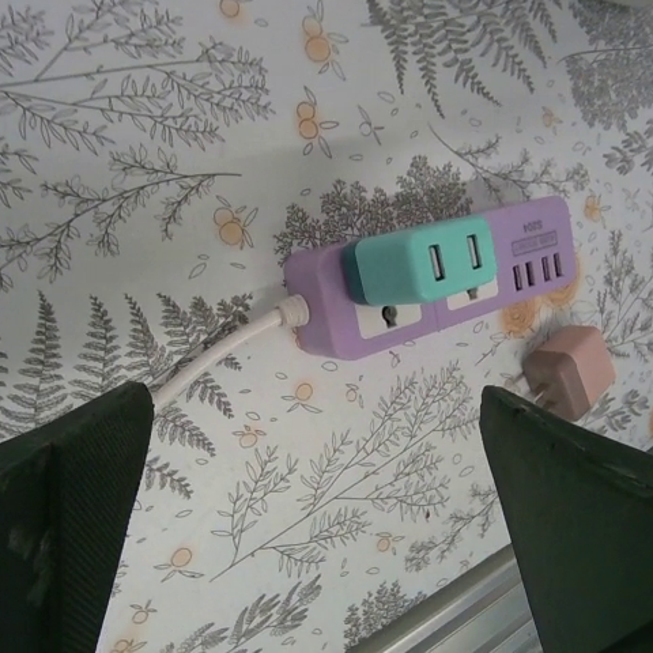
Relative to the teal plug, the purple power strip is on the right in the image.
the teal plug is the destination; in depth from the camera, the purple power strip goes closer
